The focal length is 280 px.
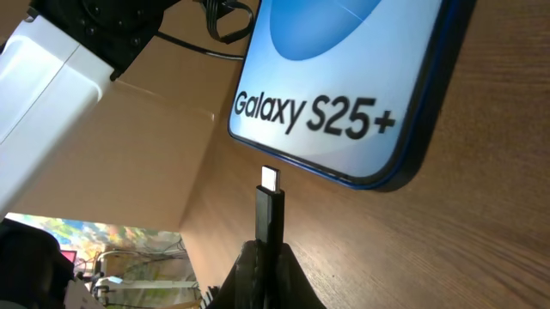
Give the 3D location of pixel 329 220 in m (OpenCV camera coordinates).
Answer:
(0.080, 0.093, 0.390)

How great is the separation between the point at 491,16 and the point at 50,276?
0.502m

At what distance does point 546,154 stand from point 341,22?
0.256 m

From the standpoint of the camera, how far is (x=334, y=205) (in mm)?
390

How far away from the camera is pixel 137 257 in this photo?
2.381m

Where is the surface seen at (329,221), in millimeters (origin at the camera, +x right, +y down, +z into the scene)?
(80, 94, 390)

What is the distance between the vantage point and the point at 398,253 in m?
0.299

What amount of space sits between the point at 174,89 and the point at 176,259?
7.207 ft

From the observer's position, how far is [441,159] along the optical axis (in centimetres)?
28.8

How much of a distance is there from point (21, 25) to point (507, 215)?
37.9 cm

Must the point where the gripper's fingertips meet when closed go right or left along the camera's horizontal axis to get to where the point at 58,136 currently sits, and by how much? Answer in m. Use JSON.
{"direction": "left", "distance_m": 0.150}

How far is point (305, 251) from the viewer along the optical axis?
0.413 m

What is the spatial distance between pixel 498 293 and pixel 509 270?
2.1 centimetres

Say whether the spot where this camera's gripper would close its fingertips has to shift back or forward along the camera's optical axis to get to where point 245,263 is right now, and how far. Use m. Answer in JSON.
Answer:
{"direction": "back", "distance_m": 0.021}

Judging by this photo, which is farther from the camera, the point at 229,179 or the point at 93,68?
the point at 229,179

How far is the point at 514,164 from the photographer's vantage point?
23.7cm

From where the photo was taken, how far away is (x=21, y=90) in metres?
0.176

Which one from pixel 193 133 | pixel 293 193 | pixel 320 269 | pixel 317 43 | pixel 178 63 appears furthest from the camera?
pixel 193 133

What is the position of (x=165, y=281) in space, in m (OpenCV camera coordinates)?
(-0.908, 1.084, 2.351)

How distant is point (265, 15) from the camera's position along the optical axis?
0.099m

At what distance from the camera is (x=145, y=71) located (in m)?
0.730

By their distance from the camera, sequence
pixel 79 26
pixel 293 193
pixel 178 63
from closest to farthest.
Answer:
pixel 79 26 → pixel 293 193 → pixel 178 63

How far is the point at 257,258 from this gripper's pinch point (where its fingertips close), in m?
0.018

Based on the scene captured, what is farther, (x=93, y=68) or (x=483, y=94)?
(x=483, y=94)

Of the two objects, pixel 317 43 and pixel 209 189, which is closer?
pixel 317 43

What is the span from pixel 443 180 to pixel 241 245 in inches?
15.90

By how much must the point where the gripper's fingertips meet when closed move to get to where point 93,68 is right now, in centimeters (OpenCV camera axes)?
(-12.0, -9.2, 9.0)
